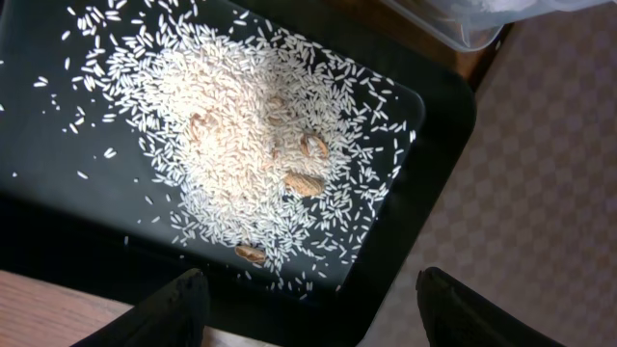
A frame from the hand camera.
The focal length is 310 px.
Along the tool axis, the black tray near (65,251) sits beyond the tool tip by 72 mm.
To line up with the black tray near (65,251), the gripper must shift left.
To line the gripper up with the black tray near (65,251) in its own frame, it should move 144 mm to the left and 49 mm down.
